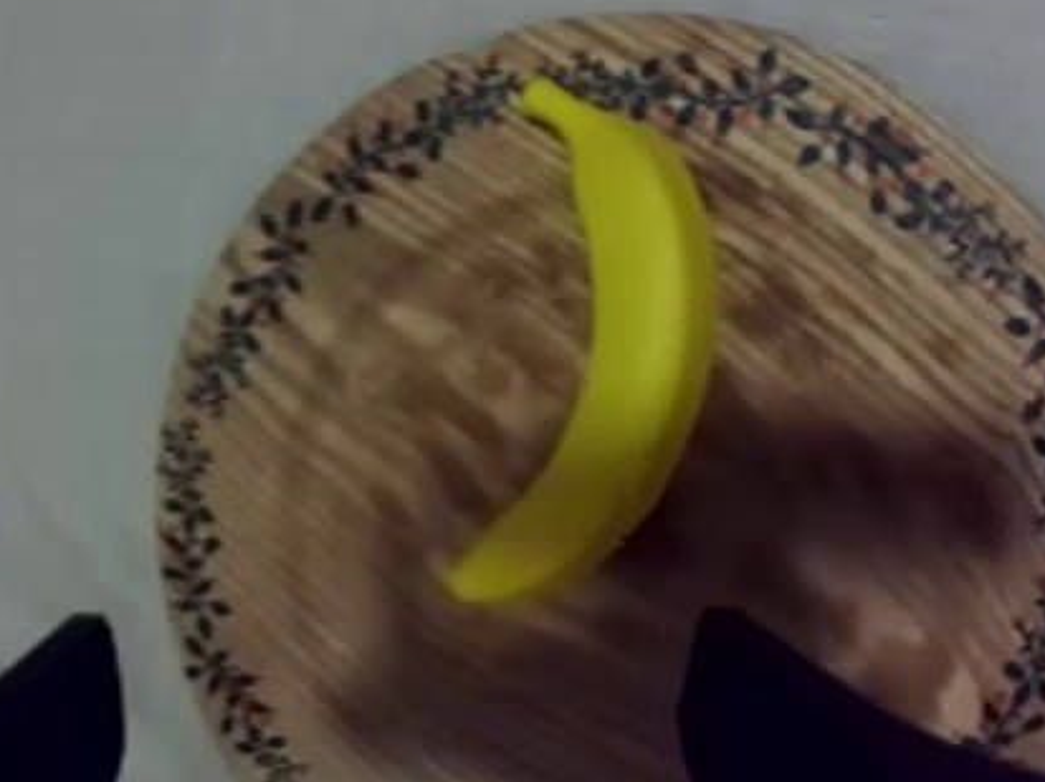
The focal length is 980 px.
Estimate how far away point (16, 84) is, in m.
0.42
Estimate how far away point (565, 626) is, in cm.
31.7
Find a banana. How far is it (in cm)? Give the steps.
Location: (527, 555)
Endpoints: (560, 589), (634, 121)
Apparent size = sqrt((634 - 560)^2 + (589 - 121)^2) = 474 px
Physical size: about 14.9 cm
Distance = focal length * physical size / apparent size = 980 * 14.9 / 474 = 30.8 cm
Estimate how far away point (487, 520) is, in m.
0.33
